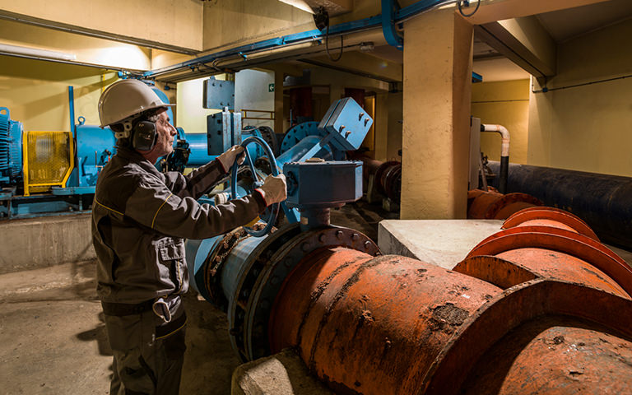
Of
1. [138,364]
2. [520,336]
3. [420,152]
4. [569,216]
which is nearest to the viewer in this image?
[520,336]

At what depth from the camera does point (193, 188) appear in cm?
188

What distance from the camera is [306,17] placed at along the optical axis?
4.93m

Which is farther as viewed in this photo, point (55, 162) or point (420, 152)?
point (55, 162)

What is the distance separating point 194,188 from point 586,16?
21.0 feet

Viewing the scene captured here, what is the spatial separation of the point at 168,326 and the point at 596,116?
283 inches

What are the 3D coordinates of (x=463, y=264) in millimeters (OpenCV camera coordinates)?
(476, 216, 1188)

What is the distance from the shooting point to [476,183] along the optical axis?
4125 millimetres

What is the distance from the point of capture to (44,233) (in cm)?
440

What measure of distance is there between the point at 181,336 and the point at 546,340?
1.38m

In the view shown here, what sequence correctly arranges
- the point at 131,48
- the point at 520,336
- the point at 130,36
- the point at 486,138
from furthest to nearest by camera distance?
the point at 486,138 > the point at 131,48 > the point at 130,36 > the point at 520,336

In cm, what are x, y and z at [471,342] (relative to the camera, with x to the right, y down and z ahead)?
(31, 29, 73)

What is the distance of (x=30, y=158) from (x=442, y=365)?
17.8ft

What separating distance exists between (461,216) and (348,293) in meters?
2.79

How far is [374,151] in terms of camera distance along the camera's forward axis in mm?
10781

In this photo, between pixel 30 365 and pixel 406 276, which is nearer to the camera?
pixel 406 276

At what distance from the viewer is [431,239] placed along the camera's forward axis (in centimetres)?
265

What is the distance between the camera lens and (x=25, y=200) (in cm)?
454

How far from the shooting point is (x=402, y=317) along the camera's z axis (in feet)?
3.12

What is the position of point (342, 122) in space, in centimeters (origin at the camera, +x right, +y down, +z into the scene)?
(27, -75, 369)

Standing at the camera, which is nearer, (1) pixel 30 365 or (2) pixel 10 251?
(1) pixel 30 365

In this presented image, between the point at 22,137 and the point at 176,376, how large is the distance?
174 inches

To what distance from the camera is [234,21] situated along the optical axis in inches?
231
